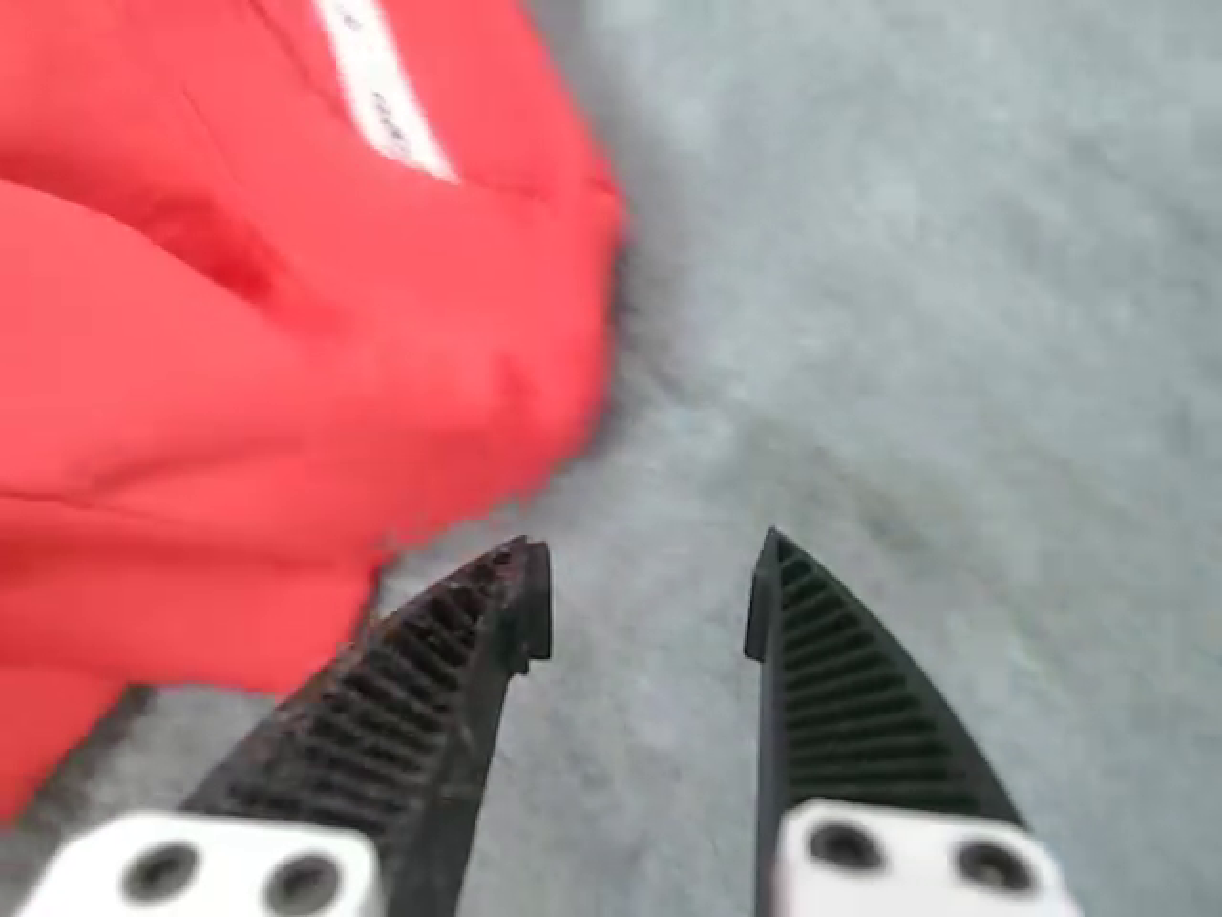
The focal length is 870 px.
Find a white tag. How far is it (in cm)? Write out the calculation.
Location: (388, 113)
Edge pixels: (350, 106), (407, 80)
Size in pixels = sqrt((407 - 350)^2 + (106 - 80)^2) = 63 px
Physical size ≈ 1.1 cm
Depth = focal length * physical size / size in pixels = 870 * 1.1 / 63 = 15.2 cm
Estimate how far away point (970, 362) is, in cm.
16.0
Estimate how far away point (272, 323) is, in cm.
16.1
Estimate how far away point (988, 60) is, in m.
0.147
